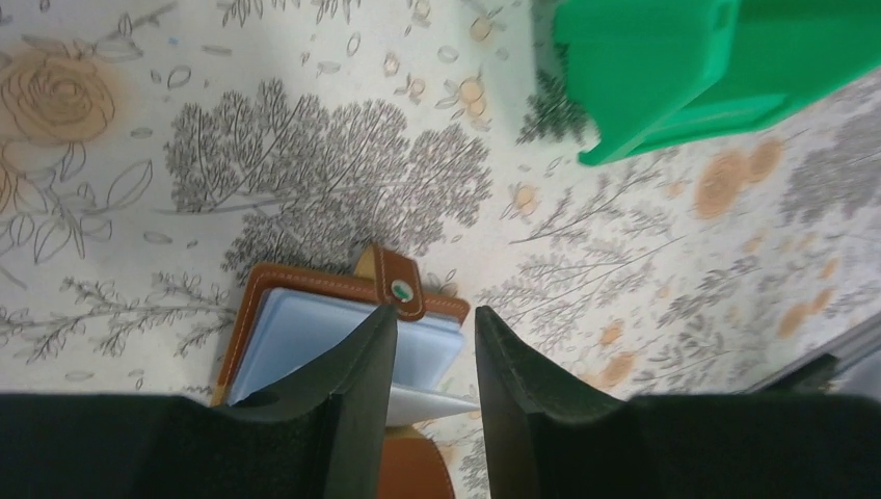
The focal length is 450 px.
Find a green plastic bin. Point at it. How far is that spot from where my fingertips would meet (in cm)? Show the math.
Where the fingertips would meet: at (436, 310), depth ≈ 14.9 cm
Green plastic bin: at (692, 70), depth ≈ 13.8 cm
Forward = object depth − fingertip depth = 13.8 − 14.9 = -1.1 cm
Right of the fingertips ≈ 8.0 cm
Down from the fingertips ≈ -7.6 cm
Total distance = √(forward² + right² + down²) = √((-1.1)² + 8.0² + (-7.6)²) = 11.1 cm
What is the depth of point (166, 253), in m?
0.16
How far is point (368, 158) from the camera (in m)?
0.18
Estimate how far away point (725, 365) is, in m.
0.39
